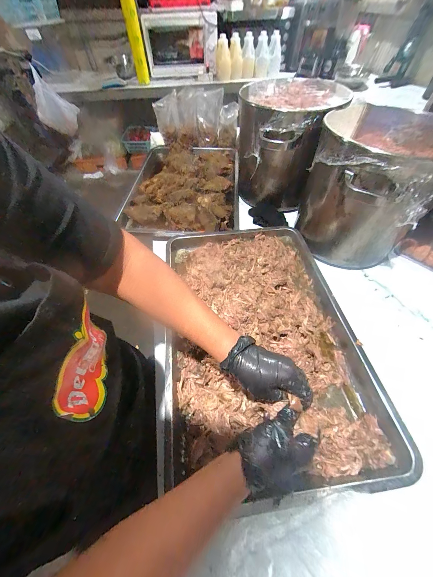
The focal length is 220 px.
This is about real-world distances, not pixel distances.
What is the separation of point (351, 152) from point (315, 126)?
15.9cm

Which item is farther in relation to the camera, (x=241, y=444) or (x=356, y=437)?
(x=356, y=437)

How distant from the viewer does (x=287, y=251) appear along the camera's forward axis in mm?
634

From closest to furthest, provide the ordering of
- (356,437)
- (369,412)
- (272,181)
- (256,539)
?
1. (256,539)
2. (356,437)
3. (369,412)
4. (272,181)

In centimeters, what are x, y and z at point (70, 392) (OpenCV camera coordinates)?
(-13.6, 9.7, 20.2)

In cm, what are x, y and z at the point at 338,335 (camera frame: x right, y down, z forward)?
(26.8, 10.3, 48.2)

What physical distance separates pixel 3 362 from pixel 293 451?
30.1 cm

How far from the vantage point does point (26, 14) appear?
5.238 ft

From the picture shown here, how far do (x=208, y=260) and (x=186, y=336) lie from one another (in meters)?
0.316

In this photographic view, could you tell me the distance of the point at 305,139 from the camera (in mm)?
531

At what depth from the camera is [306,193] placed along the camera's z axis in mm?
664

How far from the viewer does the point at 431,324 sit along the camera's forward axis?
510mm

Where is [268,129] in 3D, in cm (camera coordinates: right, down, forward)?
(13.6, -41.3, 56.4)

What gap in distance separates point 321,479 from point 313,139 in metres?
0.689

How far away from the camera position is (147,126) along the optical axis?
7.113 feet

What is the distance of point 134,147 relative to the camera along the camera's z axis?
2219 mm

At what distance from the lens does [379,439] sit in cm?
37.5

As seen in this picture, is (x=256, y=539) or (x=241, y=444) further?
(x=256, y=539)

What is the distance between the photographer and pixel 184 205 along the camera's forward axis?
73.3 centimetres

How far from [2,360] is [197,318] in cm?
19.1

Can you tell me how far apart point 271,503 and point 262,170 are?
76.0cm

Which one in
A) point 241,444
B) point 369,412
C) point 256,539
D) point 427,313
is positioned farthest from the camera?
point 427,313

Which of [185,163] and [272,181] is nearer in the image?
[272,181]
